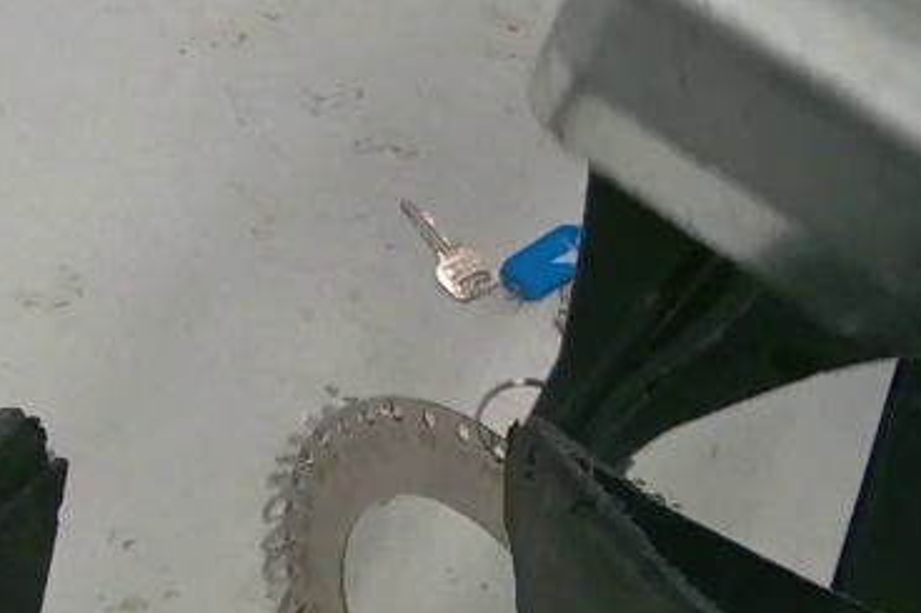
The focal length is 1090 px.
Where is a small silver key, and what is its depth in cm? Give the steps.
Location: (459, 266)
Edges: (418, 207), (478, 296)
Size in the image = sqrt((478 - 418)**2 + (296 - 207)**2) = 107 px
Physical size ~ 4.6 cm
Distance from the camera = focal length * physical size / size in the image = 1090 * 4.6 / 107 = 46.9 cm
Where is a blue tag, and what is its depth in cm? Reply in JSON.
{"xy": [539, 266], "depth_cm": 44.5}
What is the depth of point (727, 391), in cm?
18.8
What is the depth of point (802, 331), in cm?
16.7
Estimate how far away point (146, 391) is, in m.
0.394
